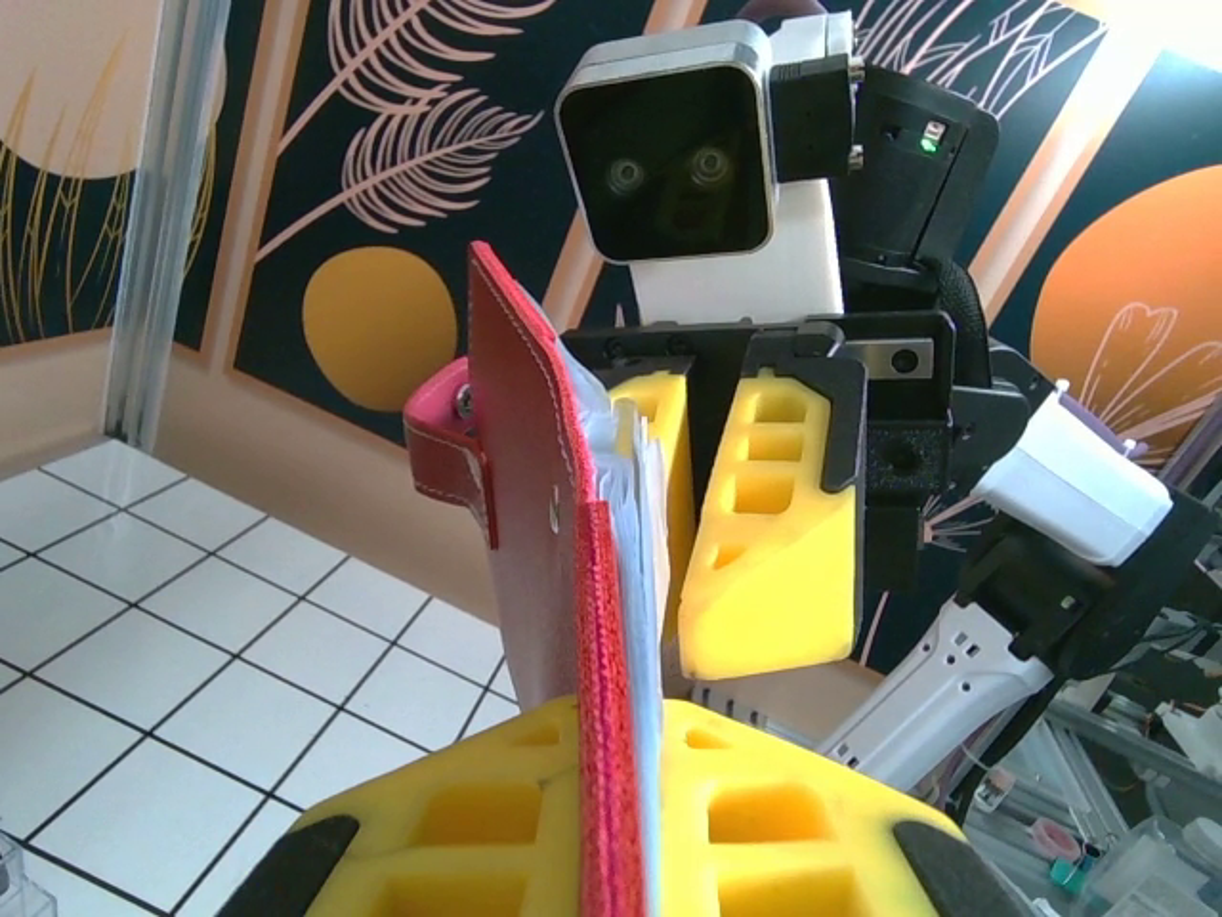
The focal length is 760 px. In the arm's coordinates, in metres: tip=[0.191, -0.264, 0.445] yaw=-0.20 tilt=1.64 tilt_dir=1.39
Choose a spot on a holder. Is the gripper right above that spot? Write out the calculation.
Holder: pixel (529, 478)
Spot straight below the gripper: below the picture
Error right in the picture ≈ -0.020 m
Error up in the picture ≈ 0.030 m
Picture right, in the arm's axes = (cos(yaw), sin(yaw)) = (cos(-0.20), sin(-0.20)) = (0.980, -0.199)
Picture up, in the arm's axes = (-sin(yaw), cos(yaw)) = (0.199, 0.980)
Move = error right · picture right + error up · picture up = -0.020 · (0.980, -0.199) + 0.030 · (0.199, 0.980) = (-0.014, 0.033) m
Target = tip + move = (0.191, -0.264) + (-0.014, 0.033) = (0.177, -0.231) m
Distance to move = √((-0.014)² + 0.033²) = 0.036 m
Lined up (within 0.02 m)? 0.036 ≥ 0.02, so no
